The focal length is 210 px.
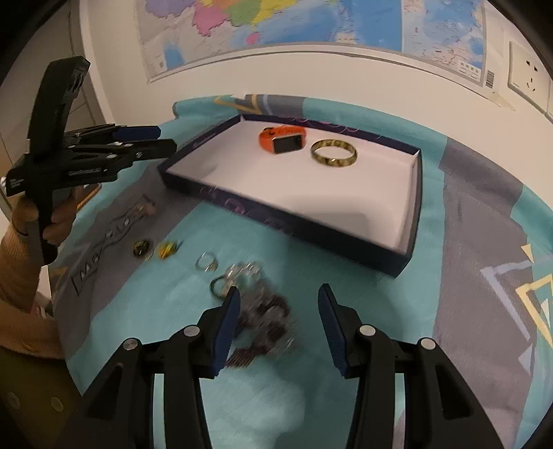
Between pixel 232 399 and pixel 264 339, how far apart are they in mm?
48

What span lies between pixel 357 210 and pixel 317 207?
3.9cm

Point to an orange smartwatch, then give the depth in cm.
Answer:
(283, 140), 25.5 cm

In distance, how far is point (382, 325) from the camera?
127 millimetres

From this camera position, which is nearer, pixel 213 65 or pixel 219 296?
pixel 219 296

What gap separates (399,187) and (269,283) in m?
0.182

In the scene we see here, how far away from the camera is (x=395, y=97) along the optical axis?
9.46 inches

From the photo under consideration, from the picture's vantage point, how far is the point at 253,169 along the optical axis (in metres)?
0.253

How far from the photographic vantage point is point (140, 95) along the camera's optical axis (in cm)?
58.7

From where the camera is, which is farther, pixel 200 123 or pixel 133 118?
pixel 133 118

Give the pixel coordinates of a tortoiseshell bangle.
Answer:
[334, 153]

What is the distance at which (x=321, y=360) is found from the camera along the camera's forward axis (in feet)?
0.387

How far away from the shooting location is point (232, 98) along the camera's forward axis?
391 mm

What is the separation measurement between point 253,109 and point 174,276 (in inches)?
14.99

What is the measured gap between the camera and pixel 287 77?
1.035 ft

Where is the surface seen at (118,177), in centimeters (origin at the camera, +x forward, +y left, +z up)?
(30.8, 30.3, 11.7)

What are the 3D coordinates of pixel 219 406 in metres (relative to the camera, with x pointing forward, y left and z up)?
(0.102, 0.038, -0.109)

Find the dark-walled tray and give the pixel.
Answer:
[413,193]

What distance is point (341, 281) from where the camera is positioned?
152 millimetres
